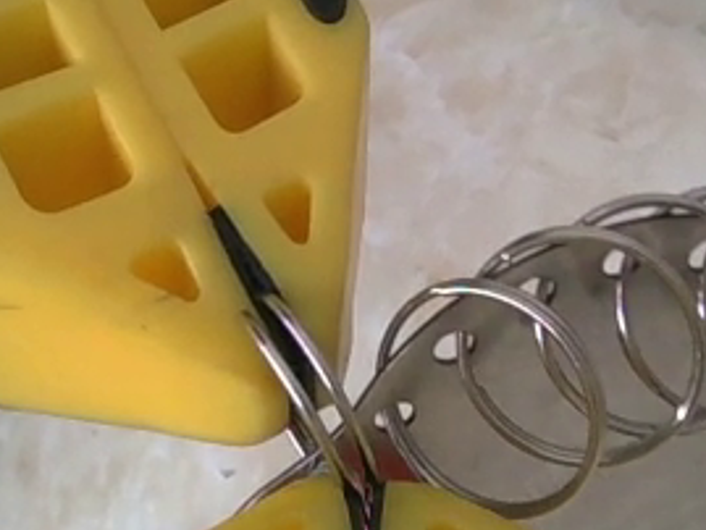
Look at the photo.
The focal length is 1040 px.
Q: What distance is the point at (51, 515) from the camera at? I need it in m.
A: It's about 0.433 m away.
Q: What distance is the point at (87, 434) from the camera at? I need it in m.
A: It's about 0.440 m away.
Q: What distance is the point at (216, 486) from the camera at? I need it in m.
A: It's about 0.376 m away.
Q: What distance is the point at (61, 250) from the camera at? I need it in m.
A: It's about 0.091 m away.
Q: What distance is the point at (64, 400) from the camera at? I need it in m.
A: It's about 0.105 m away.
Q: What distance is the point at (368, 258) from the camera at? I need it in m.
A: It's about 0.375 m away.
